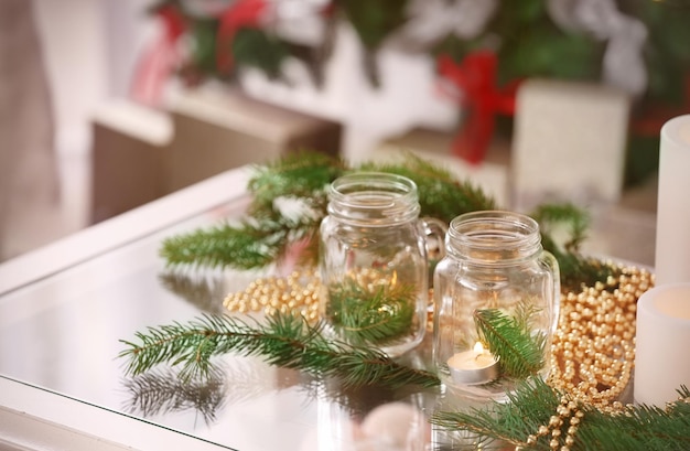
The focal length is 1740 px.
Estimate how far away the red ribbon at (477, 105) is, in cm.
275.9
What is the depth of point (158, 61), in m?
3.52
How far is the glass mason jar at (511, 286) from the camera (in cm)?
125.4
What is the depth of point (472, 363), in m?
1.24
